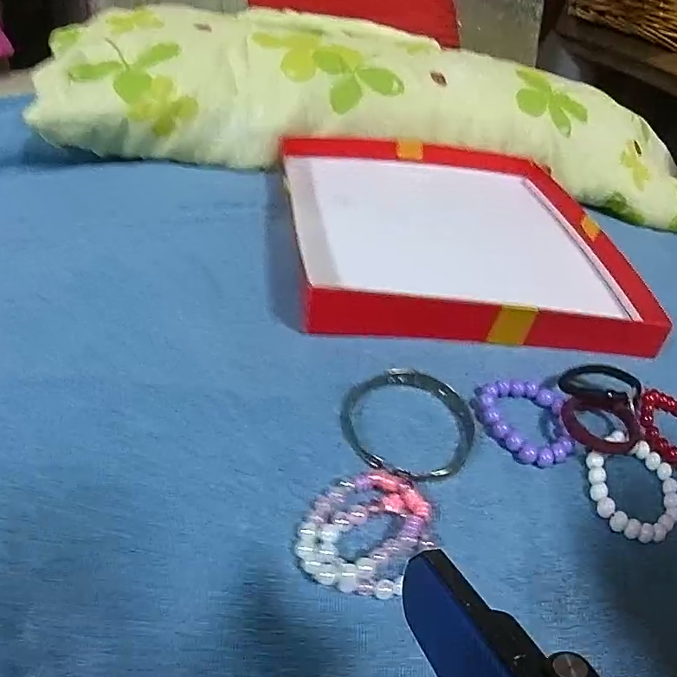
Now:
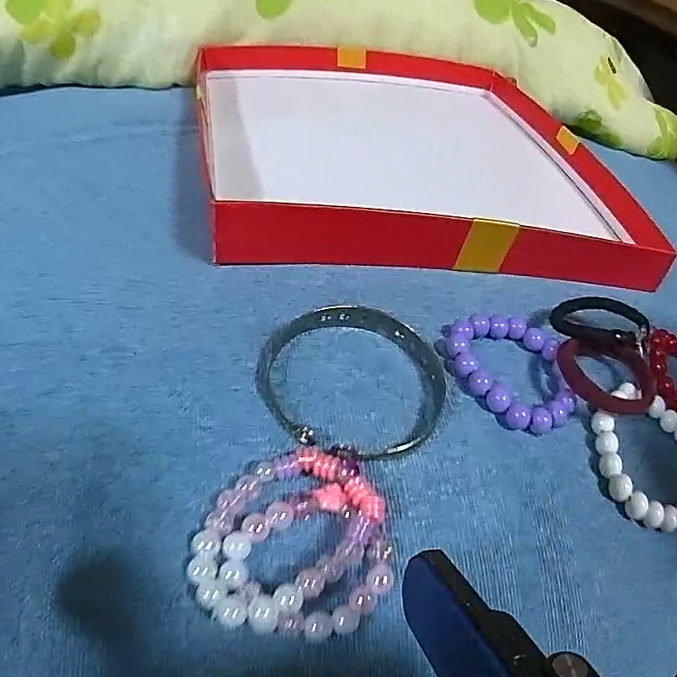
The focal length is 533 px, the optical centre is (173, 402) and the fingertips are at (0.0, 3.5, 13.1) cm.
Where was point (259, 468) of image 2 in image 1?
[343, 482]
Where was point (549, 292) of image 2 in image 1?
[561, 360]
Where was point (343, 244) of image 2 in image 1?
[403, 322]
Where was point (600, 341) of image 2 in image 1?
[597, 399]
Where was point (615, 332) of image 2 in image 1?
[609, 392]
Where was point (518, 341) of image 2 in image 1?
[532, 399]
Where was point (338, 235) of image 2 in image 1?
[399, 316]
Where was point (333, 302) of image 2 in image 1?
[395, 367]
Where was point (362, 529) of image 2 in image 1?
[415, 524]
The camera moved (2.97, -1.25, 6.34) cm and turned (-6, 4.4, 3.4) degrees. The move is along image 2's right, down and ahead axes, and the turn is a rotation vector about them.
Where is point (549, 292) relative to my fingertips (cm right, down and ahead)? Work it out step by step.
Same point in image 1: (561, 360)
Lens distortion: too large to triangulate
Estimated depth ≈ 20.5 cm
Right of the camera ≈ 18.0 cm
Down from the camera ≈ -5.3 cm
Offset = (right, down, depth) − fingertips = (18.0, -5.3, 20.5) − (0.0, 3.5, 13.1) = (18.0, -8.8, 7.4) cm
Between the fingers? no
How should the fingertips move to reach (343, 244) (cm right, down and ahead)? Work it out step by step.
Same point in image 1: (403, 322)
Lens distortion: too large to triangulate
Estimated depth ≈ 21.0 cm
Right of the camera ≈ 7.2 cm
Down from the camera ≈ -6.7 cm
Offset = (right, down, depth) − fingertips = (7.2, -6.7, 21.0) − (0.0, 3.5, 13.1) = (7.2, -10.2, 7.9) cm
Between the fingers? no
